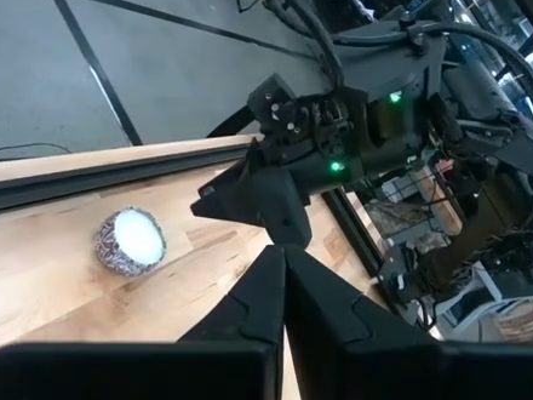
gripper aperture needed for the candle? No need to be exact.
63 mm
